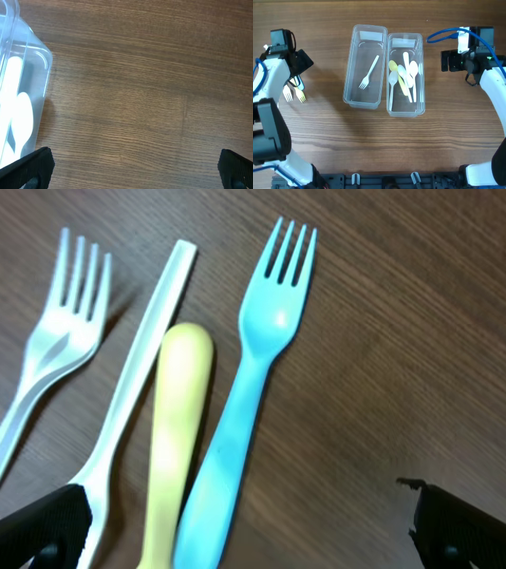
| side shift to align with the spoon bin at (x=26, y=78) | left by 5.7 inches |
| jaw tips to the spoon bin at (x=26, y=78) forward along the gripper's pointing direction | 5.4 inches |
